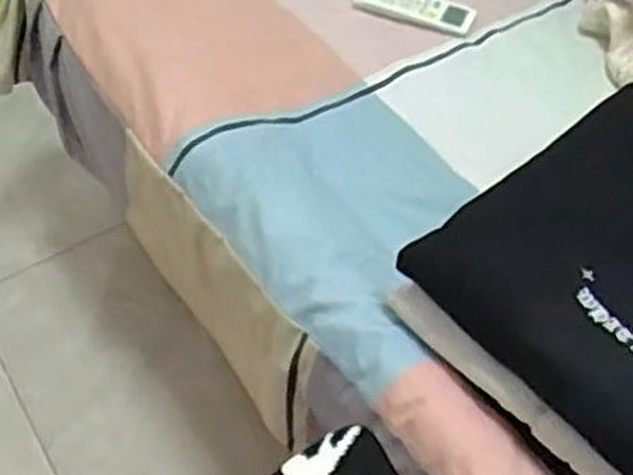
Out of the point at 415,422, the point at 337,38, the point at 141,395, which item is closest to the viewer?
the point at 415,422

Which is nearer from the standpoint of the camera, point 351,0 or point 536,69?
point 536,69

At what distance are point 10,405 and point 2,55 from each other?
0.426 meters

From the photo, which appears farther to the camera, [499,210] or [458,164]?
[458,164]

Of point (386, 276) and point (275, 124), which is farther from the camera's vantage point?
point (275, 124)

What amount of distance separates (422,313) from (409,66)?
354mm

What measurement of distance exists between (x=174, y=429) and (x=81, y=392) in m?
0.141

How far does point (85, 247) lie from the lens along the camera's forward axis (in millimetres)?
1223

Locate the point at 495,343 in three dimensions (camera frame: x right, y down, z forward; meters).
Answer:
(0.122, 0.072, 0.566)

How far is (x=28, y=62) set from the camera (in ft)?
3.320

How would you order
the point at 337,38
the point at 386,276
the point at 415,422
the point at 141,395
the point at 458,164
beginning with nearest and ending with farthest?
the point at 415,422 < the point at 386,276 < the point at 458,164 < the point at 337,38 < the point at 141,395

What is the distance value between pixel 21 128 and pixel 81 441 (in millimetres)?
580

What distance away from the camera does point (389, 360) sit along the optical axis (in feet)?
2.043

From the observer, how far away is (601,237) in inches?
23.10

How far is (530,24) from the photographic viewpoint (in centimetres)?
92.9

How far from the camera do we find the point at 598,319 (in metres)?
0.556

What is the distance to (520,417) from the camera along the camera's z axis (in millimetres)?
567

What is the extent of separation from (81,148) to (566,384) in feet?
2.227

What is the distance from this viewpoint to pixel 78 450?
40.43 inches

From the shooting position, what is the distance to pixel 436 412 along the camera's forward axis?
1.962 ft

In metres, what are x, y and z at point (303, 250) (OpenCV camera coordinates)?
(-0.010, 0.010, 0.681)

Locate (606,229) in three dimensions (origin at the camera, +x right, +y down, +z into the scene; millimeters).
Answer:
(206, -6, 590)

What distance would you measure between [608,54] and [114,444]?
2.395ft
